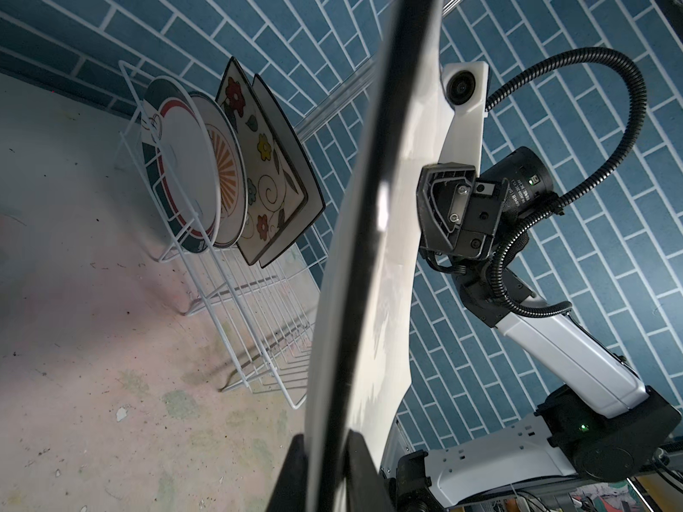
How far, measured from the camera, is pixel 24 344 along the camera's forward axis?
0.230 meters

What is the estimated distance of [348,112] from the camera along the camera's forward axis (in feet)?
2.512

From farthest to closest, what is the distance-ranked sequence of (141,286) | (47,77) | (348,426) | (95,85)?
(95,85) → (47,77) → (141,286) → (348,426)

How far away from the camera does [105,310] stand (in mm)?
297

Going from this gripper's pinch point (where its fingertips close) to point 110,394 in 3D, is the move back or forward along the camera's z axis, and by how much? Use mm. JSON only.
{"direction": "forward", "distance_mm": 173}

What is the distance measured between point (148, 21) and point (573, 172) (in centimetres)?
78.2

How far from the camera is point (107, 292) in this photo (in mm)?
307

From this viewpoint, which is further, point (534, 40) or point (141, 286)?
point (534, 40)

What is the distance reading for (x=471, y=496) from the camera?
43.8 cm

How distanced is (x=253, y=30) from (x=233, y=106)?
6.61 inches

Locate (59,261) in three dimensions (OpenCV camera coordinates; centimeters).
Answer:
(-29.3, 0.5, 28.3)

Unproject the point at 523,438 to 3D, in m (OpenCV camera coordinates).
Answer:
(0.258, 0.244, 0.408)

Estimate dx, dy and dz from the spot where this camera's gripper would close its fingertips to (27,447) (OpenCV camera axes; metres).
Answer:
(-0.243, 0.084, 0.112)

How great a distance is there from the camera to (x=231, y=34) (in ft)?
1.527

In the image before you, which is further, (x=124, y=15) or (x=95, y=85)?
(x=95, y=85)

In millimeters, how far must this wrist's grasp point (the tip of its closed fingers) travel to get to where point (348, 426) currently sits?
27

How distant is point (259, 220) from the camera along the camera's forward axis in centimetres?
44.6

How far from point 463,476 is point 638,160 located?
0.645 m

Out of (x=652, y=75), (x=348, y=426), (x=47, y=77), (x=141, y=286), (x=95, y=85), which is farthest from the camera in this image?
(x=652, y=75)

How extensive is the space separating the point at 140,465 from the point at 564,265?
2.613ft

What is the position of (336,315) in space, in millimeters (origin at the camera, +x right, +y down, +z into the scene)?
(-2, 14, 70)

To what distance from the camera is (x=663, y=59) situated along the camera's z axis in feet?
1.907

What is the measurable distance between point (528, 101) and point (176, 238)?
0.717 m

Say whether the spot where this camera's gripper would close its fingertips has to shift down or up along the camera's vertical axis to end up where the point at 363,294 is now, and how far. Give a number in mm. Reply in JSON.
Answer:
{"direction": "up", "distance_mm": 48}

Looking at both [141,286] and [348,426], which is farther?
[141,286]

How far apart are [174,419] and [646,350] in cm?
87.3

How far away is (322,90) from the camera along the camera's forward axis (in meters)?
0.713
